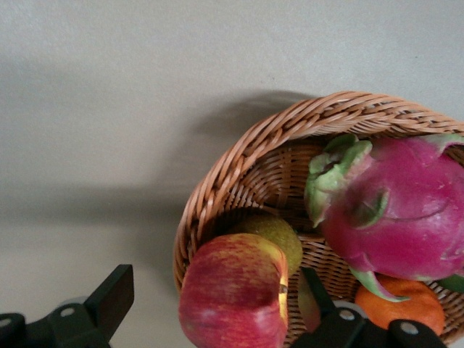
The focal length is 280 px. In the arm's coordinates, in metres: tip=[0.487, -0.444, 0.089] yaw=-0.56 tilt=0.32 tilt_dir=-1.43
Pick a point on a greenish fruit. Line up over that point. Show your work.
Greenish fruit: at (279, 232)
Spot straight below the gripper: (216, 283)
Offset right in the image ≈ 0.054 m
Offset up in the image ≈ 0.004 m
Image right, in the arm's axes = (cos(yaw), sin(yaw)) = (cos(-0.56), sin(-0.56)) = (0.847, -0.531)
Image up, in the arm's axes = (-sin(yaw), cos(yaw)) = (0.531, 0.847)
Move = offset right × image right + offset up × image up = 0.054 × (0.847, -0.531) + 0.004 × (0.531, 0.847) = (0.048, -0.025) m
Goal = tip + move = (0.487, -0.444) + (0.048, -0.025) = (0.535, -0.469) m
Length of the move = √(0.048² + (-0.025)²) = 0.054 m
Already lined up (within 0.02 m)? 0.054 ≥ 0.02, so no
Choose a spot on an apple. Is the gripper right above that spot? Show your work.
Apple: at (232, 298)
Spot straight below the gripper: (216, 283)
Offset right in the image ≈ 0.005 m
Offset up in the image ≈ 0.008 m, ignoring height (the point only appears below the landing spot because of the viewpoint)
Image right, in the arm's axes = (cos(yaw), sin(yaw)) = (cos(-0.56), sin(-0.56)) = (0.847, -0.531)
Image up, in the arm's axes = (-sin(yaw), cos(yaw)) = (0.531, 0.847)
Move = offset right × image right + offset up × image up = 0.005 × (0.847, -0.531) + 0.008 × (0.531, 0.847) = (0.008, 0.004) m
Goal = tip + move = (0.487, -0.444) + (0.008, 0.004) = (0.495, -0.440) m
Length of the move = √(0.008² + 0.004²) = 0.009 m
Lined up (within 0.02 m)? 0.009 < 0.02, so yes
